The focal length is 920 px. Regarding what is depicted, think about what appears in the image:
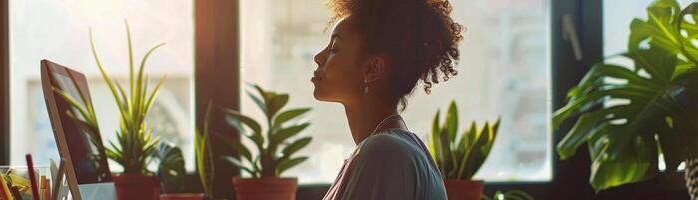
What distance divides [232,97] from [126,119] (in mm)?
365

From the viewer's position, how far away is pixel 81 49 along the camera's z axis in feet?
7.67

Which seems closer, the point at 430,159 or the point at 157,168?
the point at 430,159

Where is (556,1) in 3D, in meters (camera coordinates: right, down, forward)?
(0.55, -0.26, 2.45)

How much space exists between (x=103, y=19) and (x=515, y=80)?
3.58 ft

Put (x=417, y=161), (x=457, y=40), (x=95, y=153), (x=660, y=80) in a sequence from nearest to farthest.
(x=417, y=161) → (x=457, y=40) → (x=95, y=153) → (x=660, y=80)

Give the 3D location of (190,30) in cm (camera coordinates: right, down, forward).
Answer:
(-41, -18, 235)

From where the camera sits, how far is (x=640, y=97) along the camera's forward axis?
84.4 inches

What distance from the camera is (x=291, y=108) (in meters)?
2.35

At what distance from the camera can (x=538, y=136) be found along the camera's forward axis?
2461 mm

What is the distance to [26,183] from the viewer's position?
1.17 metres

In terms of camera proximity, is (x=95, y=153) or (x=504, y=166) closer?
(x=95, y=153)

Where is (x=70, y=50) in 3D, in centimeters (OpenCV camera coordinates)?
(-71, -13, 234)

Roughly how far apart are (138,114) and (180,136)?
319mm

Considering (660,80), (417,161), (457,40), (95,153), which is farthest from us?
(660,80)

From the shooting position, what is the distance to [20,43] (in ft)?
7.70

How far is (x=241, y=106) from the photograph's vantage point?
2375 mm

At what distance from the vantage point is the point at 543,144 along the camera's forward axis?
8.07ft

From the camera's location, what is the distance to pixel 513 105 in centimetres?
246

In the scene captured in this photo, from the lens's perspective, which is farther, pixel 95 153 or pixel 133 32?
pixel 133 32

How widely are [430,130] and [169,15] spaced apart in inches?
28.8

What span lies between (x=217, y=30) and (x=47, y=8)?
0.44 metres

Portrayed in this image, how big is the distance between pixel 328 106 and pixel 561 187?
0.65 m
